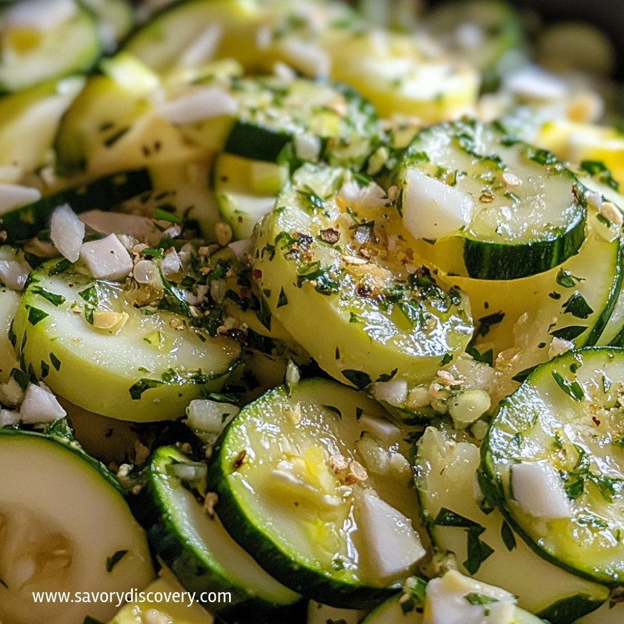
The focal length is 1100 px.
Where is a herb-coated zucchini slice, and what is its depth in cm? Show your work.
Position in the image: (320, 492)
Edges: (260, 398), (385, 596)
Size in pixels = sqrt((385 - 260)^2 + (596 - 398)^2) = 234 px
True size: about 4.3 cm
Distance from the camera = focal length * true size / size in pixels = 1100 * 4.3 / 234 = 20.2 cm
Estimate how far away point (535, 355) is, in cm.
22.1
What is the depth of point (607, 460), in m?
0.21
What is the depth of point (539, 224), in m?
0.22
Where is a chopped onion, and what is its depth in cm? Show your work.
Position in the image: (199, 106)
Edges: (160, 112), (235, 100)
Size in pixels = sqrt((235 - 160)^2 + (112 - 100)^2) = 76 px
True size: about 1.8 cm
Distance from the camera = focal length * true size / size in pixels = 1100 * 1.8 / 76 = 26.1 cm
